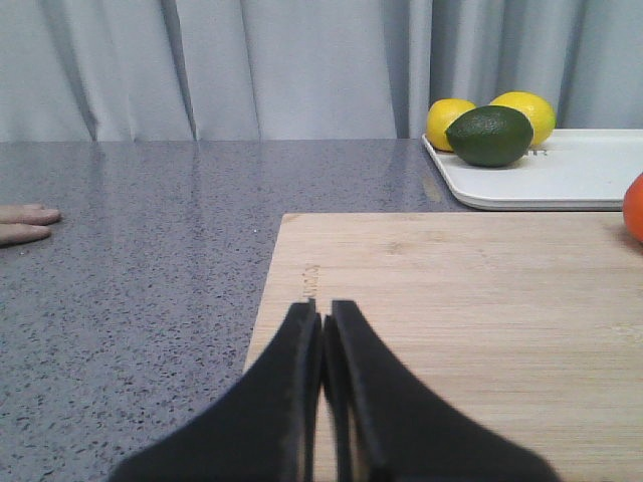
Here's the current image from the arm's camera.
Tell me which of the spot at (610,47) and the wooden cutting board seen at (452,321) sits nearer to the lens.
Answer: wooden cutting board seen at (452,321)
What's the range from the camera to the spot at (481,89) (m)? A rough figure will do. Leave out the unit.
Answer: 0.69
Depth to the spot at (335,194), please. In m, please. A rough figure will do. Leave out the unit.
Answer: 0.48
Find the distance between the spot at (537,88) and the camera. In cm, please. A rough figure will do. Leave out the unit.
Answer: 67
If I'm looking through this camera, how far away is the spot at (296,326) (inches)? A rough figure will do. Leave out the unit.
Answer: 4
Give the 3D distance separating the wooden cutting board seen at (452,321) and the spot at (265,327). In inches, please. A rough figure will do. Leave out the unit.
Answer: 4
